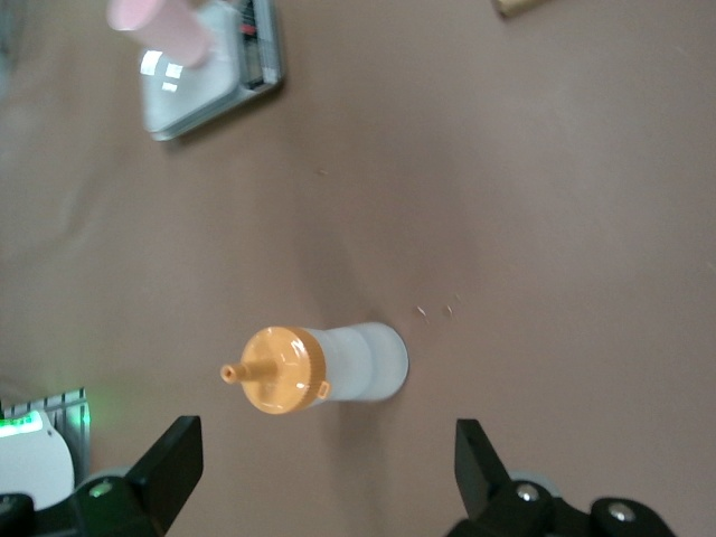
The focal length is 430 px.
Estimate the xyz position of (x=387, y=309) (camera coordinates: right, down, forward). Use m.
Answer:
(0.025, 0.037, 0.409)

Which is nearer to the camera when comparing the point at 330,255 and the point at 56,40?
the point at 330,255

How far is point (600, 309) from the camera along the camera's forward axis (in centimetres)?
33.2

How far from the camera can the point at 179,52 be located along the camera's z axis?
509mm

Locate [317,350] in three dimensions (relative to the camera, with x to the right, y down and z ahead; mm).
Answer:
(-27, 50, 271)

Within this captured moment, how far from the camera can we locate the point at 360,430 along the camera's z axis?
0.398 m

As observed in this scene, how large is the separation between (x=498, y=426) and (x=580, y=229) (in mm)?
173

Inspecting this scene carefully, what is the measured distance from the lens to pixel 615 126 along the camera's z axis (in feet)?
1.152

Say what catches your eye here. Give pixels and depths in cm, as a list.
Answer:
- pink cup [163, 22]: 46.9 cm
- small silver scale [214, 90]: 51.7 cm

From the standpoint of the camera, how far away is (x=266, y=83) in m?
0.503

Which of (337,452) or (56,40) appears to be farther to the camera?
(56,40)

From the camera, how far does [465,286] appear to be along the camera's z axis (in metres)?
0.381

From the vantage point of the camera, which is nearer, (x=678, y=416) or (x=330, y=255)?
(x=678, y=416)

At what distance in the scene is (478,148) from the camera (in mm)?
400

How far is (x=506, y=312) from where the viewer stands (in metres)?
0.362

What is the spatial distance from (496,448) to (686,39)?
358mm

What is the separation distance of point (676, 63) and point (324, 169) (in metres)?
0.322

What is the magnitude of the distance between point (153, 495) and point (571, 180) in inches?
14.25
